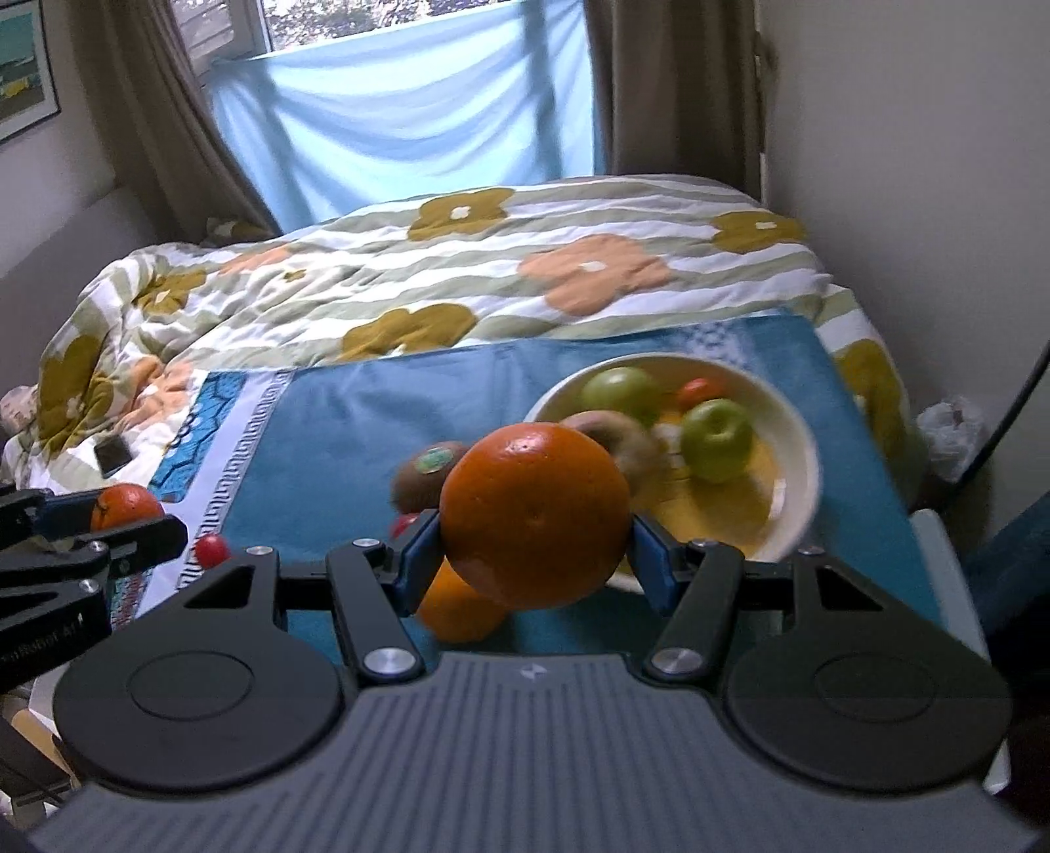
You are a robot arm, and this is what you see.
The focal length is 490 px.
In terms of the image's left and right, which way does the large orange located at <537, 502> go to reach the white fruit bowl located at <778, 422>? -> right
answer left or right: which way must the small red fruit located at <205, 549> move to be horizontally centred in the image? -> right
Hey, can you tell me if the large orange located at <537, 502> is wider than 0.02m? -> yes
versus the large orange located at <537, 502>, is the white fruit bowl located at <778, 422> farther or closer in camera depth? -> farther
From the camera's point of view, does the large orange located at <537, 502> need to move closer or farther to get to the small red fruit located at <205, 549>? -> farther
